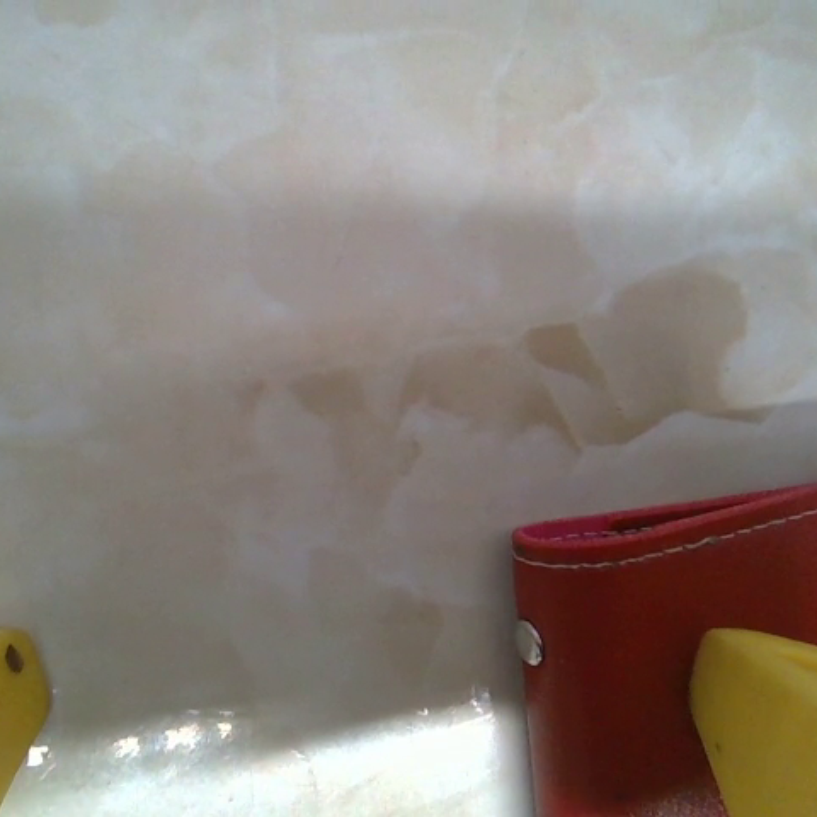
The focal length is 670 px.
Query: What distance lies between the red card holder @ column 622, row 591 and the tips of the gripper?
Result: 37 mm
